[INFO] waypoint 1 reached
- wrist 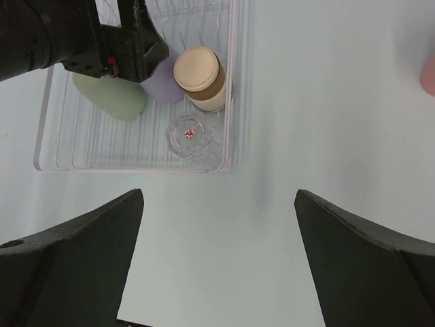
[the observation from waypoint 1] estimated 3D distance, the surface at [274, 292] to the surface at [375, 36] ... 42.1cm
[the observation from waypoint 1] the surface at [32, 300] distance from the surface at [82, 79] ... 38.4cm
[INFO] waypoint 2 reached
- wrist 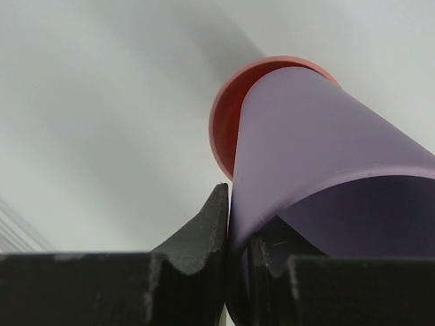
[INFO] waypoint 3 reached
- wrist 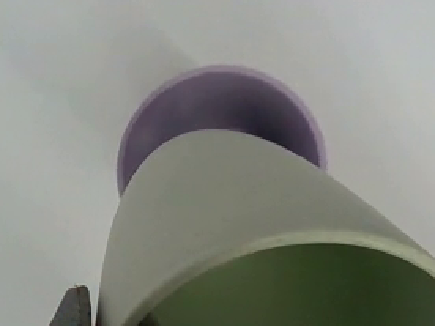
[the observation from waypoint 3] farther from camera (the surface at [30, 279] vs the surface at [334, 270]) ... the surface at [30, 279]
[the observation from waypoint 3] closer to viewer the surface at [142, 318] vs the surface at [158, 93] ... the surface at [142, 318]
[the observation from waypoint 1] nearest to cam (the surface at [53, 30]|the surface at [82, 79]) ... the surface at [53, 30]
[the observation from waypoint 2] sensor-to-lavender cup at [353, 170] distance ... 8.4cm
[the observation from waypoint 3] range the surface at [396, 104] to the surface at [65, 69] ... 21.9cm
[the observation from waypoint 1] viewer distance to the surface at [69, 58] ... 26.6cm
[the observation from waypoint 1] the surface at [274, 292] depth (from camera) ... 39.3cm
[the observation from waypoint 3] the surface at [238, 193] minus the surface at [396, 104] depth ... -27.6cm
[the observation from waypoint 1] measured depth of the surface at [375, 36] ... 40.9cm
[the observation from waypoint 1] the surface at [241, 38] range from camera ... 46.9cm
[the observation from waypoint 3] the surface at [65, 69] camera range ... 43.1cm
